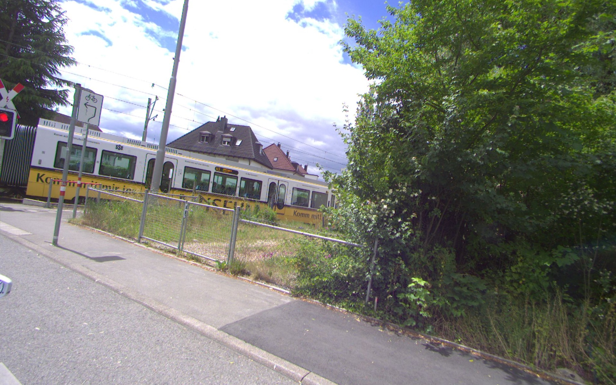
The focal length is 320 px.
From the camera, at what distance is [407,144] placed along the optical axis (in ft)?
16.0

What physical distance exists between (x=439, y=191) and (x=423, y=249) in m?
0.84

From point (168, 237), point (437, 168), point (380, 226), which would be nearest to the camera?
point (437, 168)

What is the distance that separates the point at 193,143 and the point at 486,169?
4236 centimetres

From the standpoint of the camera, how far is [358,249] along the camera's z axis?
198 inches

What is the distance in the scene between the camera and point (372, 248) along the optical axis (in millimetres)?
4418

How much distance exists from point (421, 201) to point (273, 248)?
16.9 ft

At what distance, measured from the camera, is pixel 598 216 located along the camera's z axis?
451 cm

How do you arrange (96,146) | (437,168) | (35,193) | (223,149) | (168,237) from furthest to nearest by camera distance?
(223,149)
(96,146)
(35,193)
(168,237)
(437,168)

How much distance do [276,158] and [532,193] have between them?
54.2 metres

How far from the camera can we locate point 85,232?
7.93 metres

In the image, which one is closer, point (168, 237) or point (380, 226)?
point (380, 226)

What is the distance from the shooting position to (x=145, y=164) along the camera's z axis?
18494 millimetres

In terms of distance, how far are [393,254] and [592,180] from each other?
3.19m

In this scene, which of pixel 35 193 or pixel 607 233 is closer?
pixel 607 233

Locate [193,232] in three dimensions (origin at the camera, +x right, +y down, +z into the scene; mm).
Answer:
(-3429, 882, 9358)

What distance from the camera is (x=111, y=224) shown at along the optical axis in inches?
323

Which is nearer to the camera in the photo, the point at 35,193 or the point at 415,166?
the point at 415,166

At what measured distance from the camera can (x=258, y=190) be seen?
20.2 metres

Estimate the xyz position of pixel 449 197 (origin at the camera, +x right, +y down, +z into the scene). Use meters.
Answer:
(2.04, -0.05, 4.63)

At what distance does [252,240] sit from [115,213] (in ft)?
12.7

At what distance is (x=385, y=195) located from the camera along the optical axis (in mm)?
4805

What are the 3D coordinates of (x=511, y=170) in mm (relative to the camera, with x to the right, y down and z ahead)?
(2691, -391, 4224)
